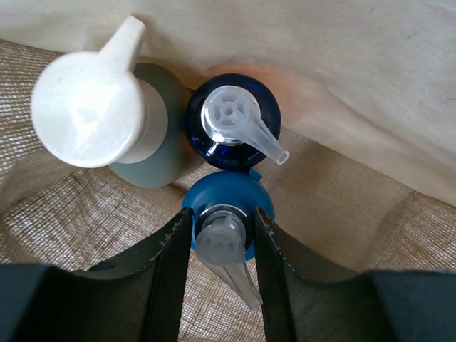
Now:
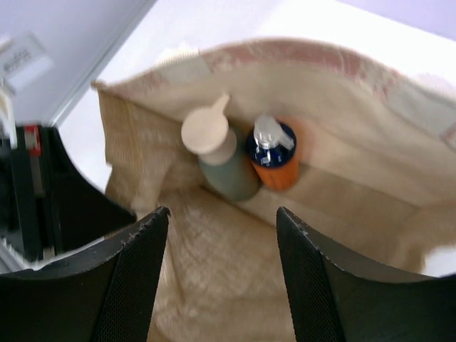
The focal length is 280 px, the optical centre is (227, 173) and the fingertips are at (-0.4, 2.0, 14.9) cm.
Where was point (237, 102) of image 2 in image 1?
[165, 30]
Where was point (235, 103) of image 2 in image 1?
[161, 32]
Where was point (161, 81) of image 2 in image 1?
out of view
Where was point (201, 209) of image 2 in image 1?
[118, 192]
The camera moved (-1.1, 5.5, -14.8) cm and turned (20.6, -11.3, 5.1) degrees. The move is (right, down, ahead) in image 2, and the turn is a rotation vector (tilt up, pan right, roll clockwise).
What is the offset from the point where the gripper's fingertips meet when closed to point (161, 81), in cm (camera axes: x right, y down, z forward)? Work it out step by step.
Same point in image 1: out of view, so can't triangulate
Depth ≈ 23.9 cm
Right of the camera = (x − centre x) × depth / focal length = (161 − 227) × 23.9 / 280 = -5.6 cm
Down from the camera = (y − centre y) × depth / focal length = (81 − 173) × 23.9 / 280 = -7.9 cm
From the fingertips = (right, down, depth) − fingertips = (-5.6, -7.9, 23.9) − (-0.4, 2.0, 14.9) = (-5.2, -9.9, 9.0) cm
Would closing now pinch that exact spot? no
